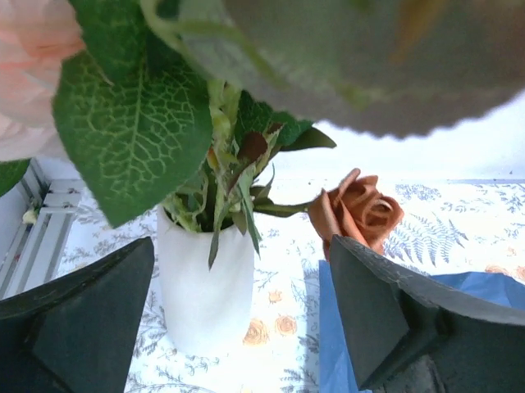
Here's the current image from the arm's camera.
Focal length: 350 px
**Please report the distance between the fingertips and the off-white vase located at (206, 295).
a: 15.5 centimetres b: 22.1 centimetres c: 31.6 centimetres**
a

